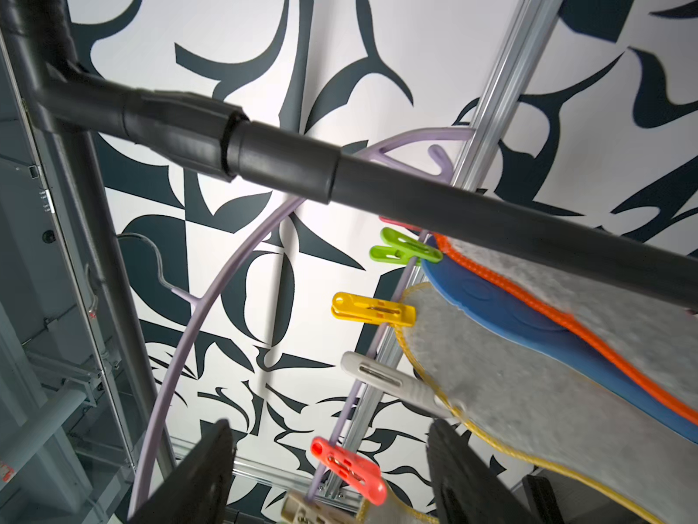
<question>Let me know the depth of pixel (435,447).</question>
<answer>about 9.8 centimetres</answer>
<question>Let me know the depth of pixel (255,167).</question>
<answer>about 13.1 centimetres</answer>
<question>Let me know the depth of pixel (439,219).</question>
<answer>about 13.8 centimetres</answer>
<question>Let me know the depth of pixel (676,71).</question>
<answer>about 32.5 centimetres</answer>
